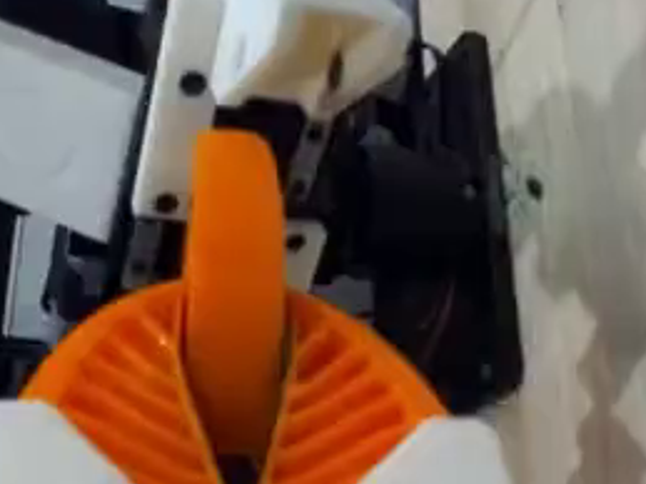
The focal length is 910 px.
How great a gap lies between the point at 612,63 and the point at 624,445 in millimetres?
161

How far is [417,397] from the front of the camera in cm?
16.7

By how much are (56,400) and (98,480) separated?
23mm

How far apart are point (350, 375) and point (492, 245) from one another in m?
0.298

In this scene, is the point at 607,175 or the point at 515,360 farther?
the point at 515,360

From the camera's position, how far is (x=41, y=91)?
296 mm

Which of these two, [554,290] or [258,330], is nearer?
[258,330]

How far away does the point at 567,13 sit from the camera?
0.448 meters

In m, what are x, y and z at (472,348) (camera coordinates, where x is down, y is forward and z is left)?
(0.051, 0.446, -0.071)

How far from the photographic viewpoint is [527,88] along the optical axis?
0.472 meters

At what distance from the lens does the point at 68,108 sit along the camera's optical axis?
29.6 centimetres

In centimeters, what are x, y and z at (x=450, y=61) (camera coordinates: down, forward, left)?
(-10.1, 53.2, -7.0)

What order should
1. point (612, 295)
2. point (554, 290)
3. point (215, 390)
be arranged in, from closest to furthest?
point (215, 390)
point (612, 295)
point (554, 290)

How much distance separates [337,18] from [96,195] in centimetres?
11.5

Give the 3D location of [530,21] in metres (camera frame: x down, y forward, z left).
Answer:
(-0.110, 0.481, -0.102)

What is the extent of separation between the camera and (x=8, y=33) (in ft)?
0.987

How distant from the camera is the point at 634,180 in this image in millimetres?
379

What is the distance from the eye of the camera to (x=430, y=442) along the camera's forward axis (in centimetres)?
15.7

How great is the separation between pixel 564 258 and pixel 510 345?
0.049 m

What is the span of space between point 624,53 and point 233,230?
27.3cm

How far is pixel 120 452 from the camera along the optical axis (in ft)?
0.506

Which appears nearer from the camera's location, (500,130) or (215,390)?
(215,390)

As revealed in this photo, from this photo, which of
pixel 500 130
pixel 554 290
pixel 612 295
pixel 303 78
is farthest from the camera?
pixel 500 130
